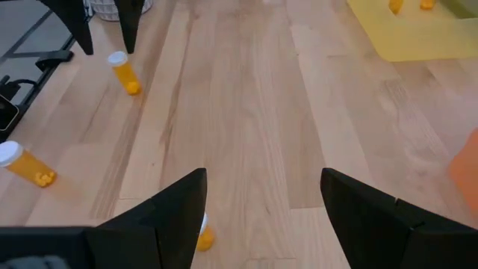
> Is the bottle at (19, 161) right of the claw?
No.
> Please state how far the round white cap at (10, 148) has to travel left/right, up/down and forward/back, in directions relative to the camera, to get to the bottle at (19, 161).
Right 0.006 meters, down 0.013 meters, forward 0.003 meters.
